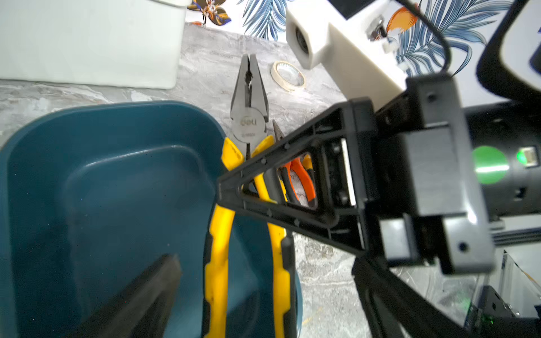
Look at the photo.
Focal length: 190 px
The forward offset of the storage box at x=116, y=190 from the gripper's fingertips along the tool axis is 9.8cm.
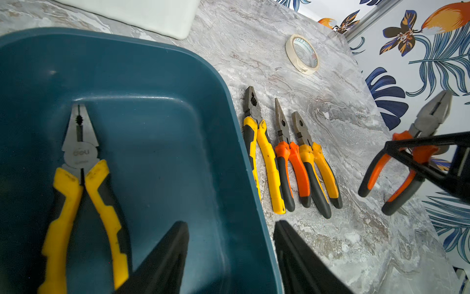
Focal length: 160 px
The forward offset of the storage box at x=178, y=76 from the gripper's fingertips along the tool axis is 12.0cm.
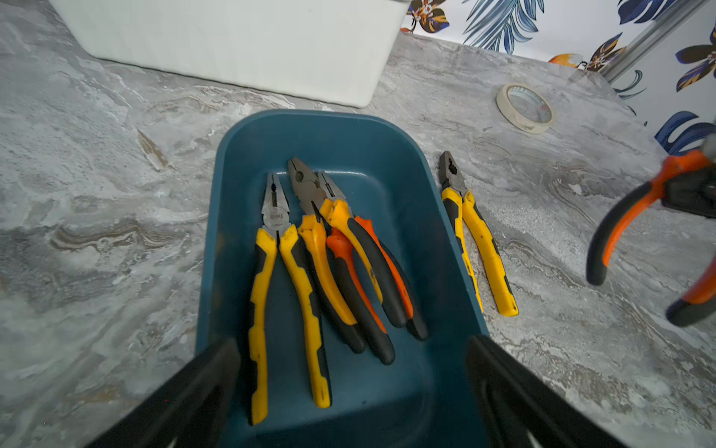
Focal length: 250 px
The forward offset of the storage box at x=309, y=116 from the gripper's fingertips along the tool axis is 16.1cm.
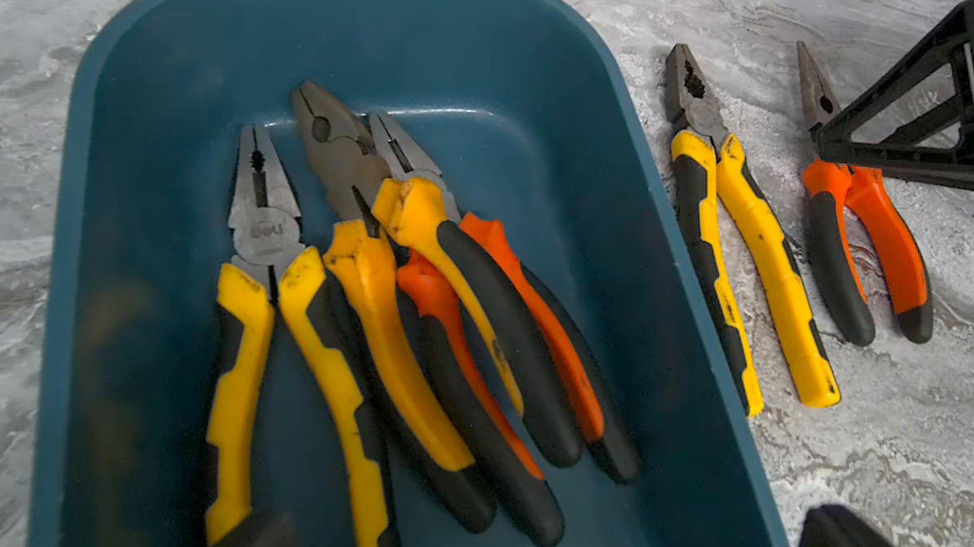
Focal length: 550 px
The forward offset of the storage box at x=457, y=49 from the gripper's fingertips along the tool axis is 17.2cm.
